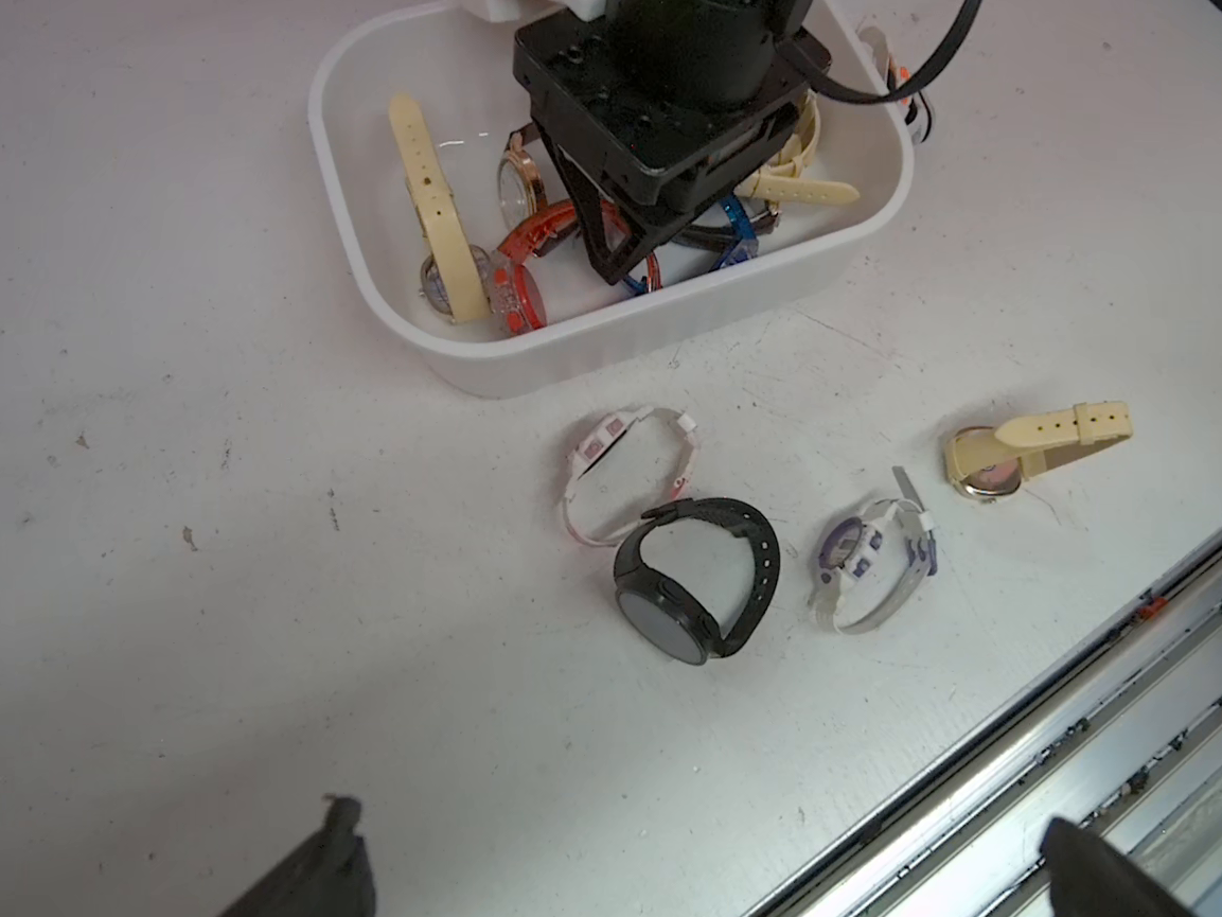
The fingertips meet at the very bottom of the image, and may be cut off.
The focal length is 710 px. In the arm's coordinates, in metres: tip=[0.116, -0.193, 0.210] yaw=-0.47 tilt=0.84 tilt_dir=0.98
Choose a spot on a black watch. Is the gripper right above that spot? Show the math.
Black watch: pixel (654, 600)
Where the gripper would land: (626, 798)
Gap right in the image ≈ 0.007 m
Gap up in the image ≈ 0.066 m
Image right, in the arm's axes = (cos(yaw), sin(yaw)) = (cos(-0.47), sin(-0.47)) = (0.892, -0.453)
Image up, in the arm's axes = (-sin(yaw), cos(yaw)) = (0.453, 0.892)
Move = gap right · image right + gap up · image up = 0.007 · (0.892, -0.453) + 0.066 · (0.453, 0.892) = (0.036, 0.056) m
New position = tip + move = (0.116, -0.193) + (0.036, 0.056) = (0.152, -0.137) m
Length of the move = √(0.036² + 0.056²) = 0.067 m
Lined up (within 0.02 m)? 0.067 ≥ 0.02, so no
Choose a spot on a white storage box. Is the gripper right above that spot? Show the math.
White storage box: pixel (428, 52)
Where the gripper would land: (626, 798)
Gap right in the image ≈ -0.100 m
Gap up in the image ≈ 0.294 m
Image right, in the arm's axes = (cos(yaw), sin(yaw)) = (cos(-0.47), sin(-0.47)) = (0.892, -0.453)
Image up, in the arm's axes = (-sin(yaw), cos(yaw)) = (0.453, 0.892)
Move = gap right · image right + gap up · image up = -0.100 · (0.892, -0.453) + 0.294 · (0.453, 0.892) = (0.044, 0.308) m
New position = tip + move = (0.116, -0.193) + (0.044, 0.308) = (0.160, 0.115) m
Length of the move = √(0.044² + 0.308²) = 0.311 m
Lined up (within 0.02 m)? 0.311 ≥ 0.02, so no
